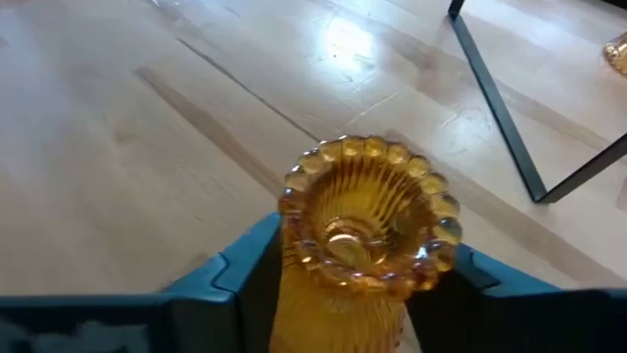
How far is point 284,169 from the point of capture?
181 millimetres

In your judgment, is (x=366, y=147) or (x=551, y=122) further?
(x=551, y=122)

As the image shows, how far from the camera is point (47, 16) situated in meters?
0.250

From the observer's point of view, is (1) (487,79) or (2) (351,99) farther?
(1) (487,79)

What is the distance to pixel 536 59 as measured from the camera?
26.2cm

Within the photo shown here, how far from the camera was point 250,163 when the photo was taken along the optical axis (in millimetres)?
181

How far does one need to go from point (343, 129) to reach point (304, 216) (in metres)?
0.137

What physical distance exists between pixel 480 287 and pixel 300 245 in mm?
36

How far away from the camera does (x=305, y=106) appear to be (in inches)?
8.29

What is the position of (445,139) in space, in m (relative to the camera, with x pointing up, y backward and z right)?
(0.022, -0.202, 0.085)

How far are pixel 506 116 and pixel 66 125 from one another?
0.929ft

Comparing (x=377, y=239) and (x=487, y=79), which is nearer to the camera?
(x=377, y=239)

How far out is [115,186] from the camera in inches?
6.60

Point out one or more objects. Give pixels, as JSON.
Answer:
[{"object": "amber glass holder", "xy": [362, 235]}]

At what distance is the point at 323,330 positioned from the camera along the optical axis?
0.315ft

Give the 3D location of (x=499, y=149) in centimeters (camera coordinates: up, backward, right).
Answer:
(1.6, -20.1, 11.9)

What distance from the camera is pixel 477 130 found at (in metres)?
0.209

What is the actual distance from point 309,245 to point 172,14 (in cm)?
27.1
